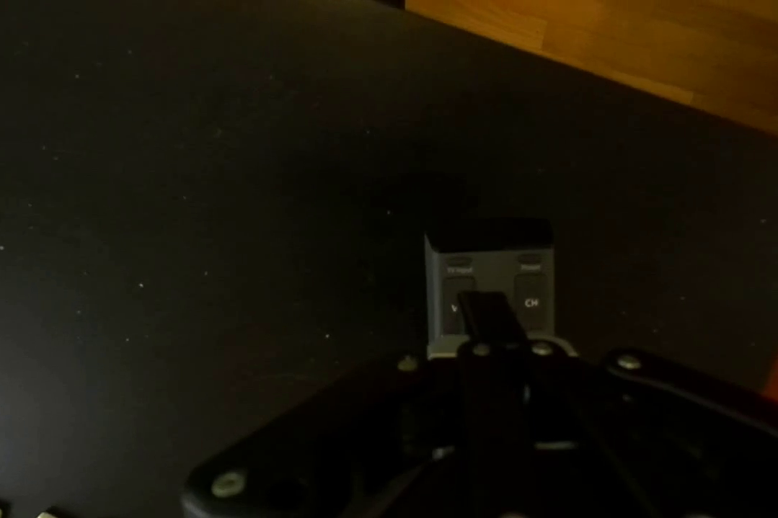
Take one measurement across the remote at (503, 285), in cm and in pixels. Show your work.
Physical size ≈ 4.7 cm
Opposite edges: (426, 289), (553, 284)
Size in the image = √((553 − 426)² + (289 − 284)²) = 127 px
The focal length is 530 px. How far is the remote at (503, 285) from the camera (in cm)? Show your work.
Distance = focal length × physical size / size in the image = 530 × 4.7 / 127 = 19.6 cm
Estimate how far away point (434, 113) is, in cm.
19.6
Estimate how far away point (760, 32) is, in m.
1.285
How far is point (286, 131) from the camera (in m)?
0.194
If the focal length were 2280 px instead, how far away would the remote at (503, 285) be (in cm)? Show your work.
Distance = focal length × physical size / size in the image = 2280 × 4.7 / 127 = 84.4 cm
